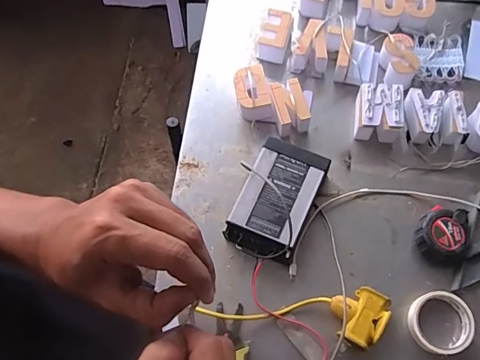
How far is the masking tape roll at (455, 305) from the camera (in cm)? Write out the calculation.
Endpoints: (407, 323), (475, 323)
Physical span ≈ 10.1 cm
Apparent span = 475 − 407 = 68 px
Focal length ≈ 410 px
Distance from the camera = focal length × physical span ÷ apparent span = 410 × 10.1 ÷ 68 = 60.9 cm
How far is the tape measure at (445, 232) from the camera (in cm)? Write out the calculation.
Endpoints: (442, 207), (442, 265)
Physical span ≈ 9.1 cm
Apparent span = 265 − 207 = 58 px
Distance from the camera = focal length × physical span ÷ apparent span = 410 × 9.1 ÷ 58 = 64.3 cm
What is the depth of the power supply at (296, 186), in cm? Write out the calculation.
Endpoints: (300, 147), (251, 254)
Physical span ≈ 18.7 cm
Apparent span = √((300 − 251)² + (254 − 147)²) = 118 px
Distance from the camera = focal length × physical span ÷ apparent span = 410 × 18.7 ÷ 118 = 65.0 cm
